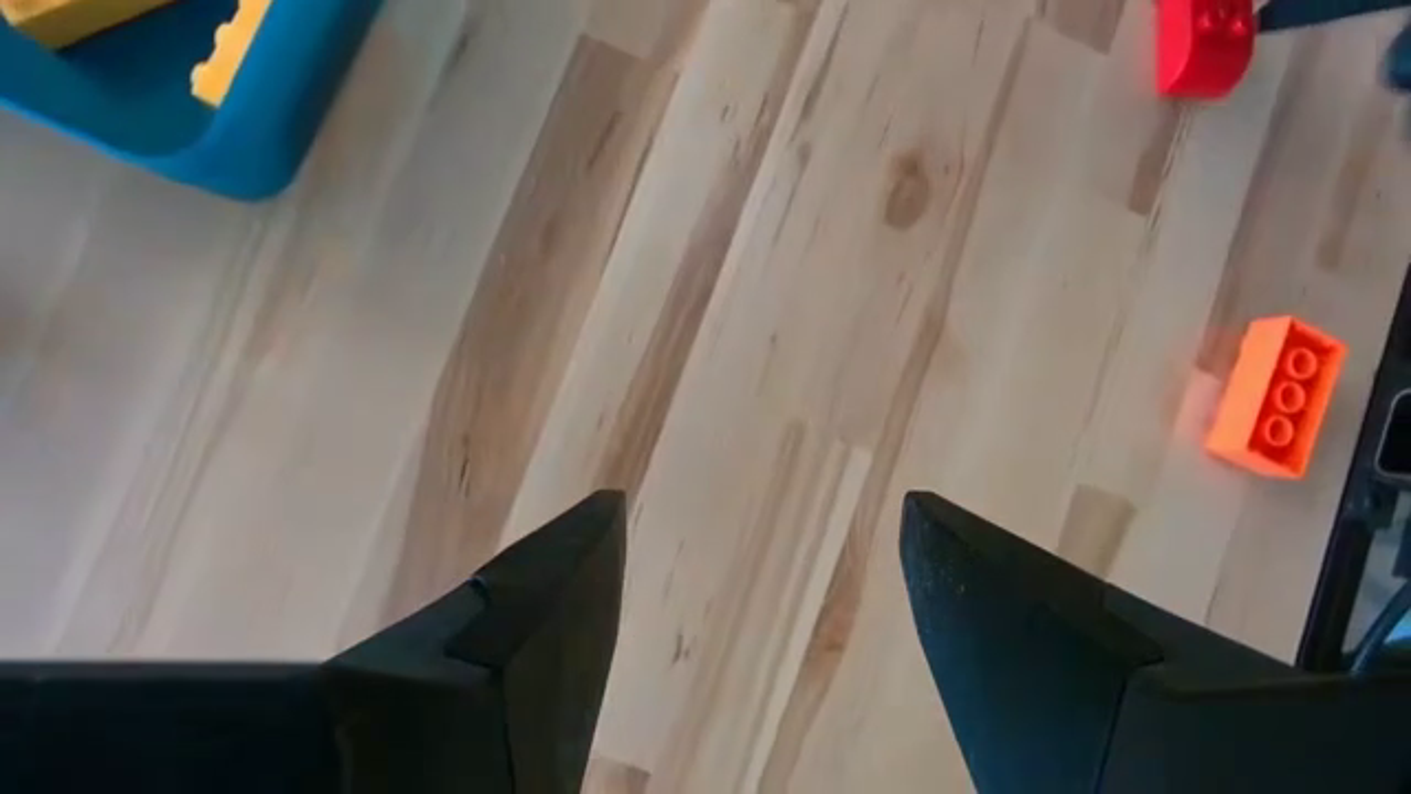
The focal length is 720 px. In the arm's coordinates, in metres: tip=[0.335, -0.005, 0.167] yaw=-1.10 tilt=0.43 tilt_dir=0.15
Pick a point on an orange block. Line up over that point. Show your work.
Orange block: at (1282, 384)
Going straight down, the gripper lands at: (672, 479)
Gap right in the picture ≈ 0.262 m
Gap up in the picture ≈ 0.038 m
Picture right, in the arm's axes = (cos(yaw), sin(yaw)) = (cos(-1.10), sin(-1.10)) = (0.454, -0.891)
Picture up, in the arm's axes = (-sin(yaw), cos(yaw)) = (0.891, 0.454)
Move = gap right × picture right + gap up × picture up = 0.262 × (0.454, -0.891) + 0.038 × (0.891, 0.454) = (0.153, -0.216) m
Target = tip + move = (0.335, -0.005) + (0.153, -0.216) = (0.488, -0.221) m
Length of the move = √(0.153² + (-0.216)²) = 0.265 m
Lined up already (within 0.02 m)? 0.265 ≥ 0.02, so no
